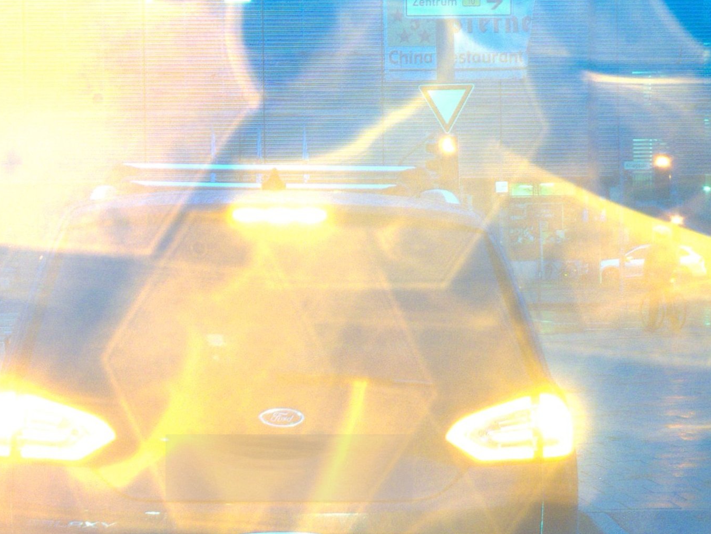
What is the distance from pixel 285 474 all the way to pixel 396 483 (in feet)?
0.96

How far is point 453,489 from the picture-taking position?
473 cm

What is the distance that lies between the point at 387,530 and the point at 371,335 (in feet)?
1.66

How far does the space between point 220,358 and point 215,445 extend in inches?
8.9

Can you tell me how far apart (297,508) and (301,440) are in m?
0.17

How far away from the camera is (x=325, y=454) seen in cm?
470

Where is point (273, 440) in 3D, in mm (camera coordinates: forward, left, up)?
(4709, 213, -449)

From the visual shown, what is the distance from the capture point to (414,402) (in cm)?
475

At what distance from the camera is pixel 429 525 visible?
15.9ft

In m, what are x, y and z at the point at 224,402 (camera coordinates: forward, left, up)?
(4.65, 0.34, -0.35)

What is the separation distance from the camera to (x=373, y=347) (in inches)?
187

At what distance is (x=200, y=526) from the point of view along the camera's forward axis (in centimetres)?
464

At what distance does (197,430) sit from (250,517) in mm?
264

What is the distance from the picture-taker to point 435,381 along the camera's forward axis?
15.3ft

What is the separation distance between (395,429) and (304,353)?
0.31 meters

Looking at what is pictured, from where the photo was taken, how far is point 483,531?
468 cm

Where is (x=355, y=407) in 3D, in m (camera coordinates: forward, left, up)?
(4.71, 0.00, -0.36)

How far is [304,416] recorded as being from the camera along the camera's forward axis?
4.74 meters
